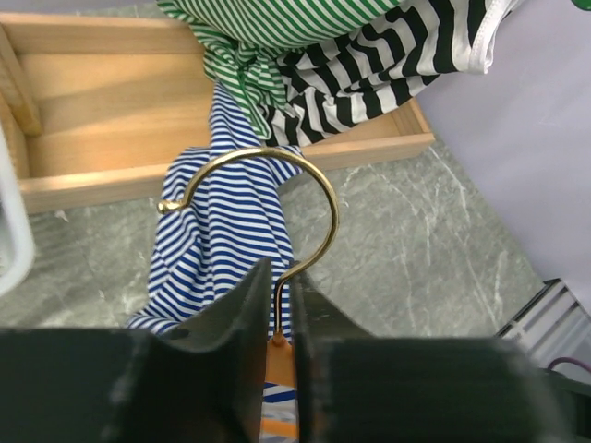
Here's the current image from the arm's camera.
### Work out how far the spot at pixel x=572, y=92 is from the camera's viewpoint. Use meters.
Approximately 0.50 m

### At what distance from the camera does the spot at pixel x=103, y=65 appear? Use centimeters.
Approximately 49 cm

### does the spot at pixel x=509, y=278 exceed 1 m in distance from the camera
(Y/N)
N

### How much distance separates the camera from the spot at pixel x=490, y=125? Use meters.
Approximately 0.61 m

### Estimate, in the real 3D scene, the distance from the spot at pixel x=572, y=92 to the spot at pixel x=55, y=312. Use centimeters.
Approximately 71 cm

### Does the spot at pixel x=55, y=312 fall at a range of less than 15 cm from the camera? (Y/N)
N

